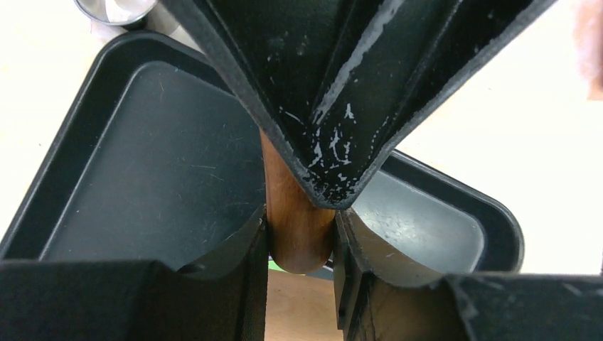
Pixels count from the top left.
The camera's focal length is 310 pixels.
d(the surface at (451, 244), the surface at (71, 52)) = 34.2 cm
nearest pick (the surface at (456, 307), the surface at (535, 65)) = the surface at (456, 307)
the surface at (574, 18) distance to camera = 24.3 cm
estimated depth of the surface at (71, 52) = 24.7 cm
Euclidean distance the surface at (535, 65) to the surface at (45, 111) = 39.7 cm
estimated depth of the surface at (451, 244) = 24.1 cm
